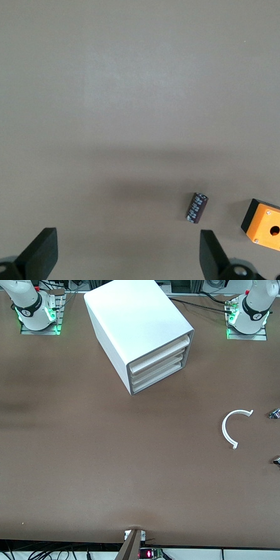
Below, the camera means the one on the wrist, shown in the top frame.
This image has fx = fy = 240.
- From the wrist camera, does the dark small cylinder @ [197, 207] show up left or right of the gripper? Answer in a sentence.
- Relative to the end effector, the dark small cylinder @ [197, 207] falls on the right.
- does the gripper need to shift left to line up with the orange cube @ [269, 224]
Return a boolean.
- False
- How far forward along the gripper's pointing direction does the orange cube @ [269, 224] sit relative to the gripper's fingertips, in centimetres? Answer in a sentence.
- Only counting the approach direction, the orange cube @ [269, 224] is forward of the fingertip plane by 31.7 cm.
